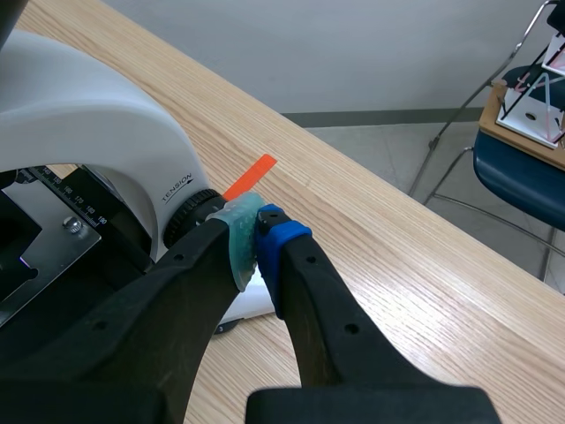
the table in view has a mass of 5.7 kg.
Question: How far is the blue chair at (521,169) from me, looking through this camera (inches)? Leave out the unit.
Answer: 33.3

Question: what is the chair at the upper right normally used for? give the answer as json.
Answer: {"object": "chair", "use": "sitting on"}

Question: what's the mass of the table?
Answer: the table's mass is 5.7 kg.

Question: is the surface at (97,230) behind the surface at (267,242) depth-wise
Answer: yes

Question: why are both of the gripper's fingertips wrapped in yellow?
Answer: they aren't yellow, one fingertip is teal and the other is blue.

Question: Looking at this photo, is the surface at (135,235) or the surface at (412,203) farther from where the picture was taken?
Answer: surface at (412,203)

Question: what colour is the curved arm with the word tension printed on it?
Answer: the curved arm is white.

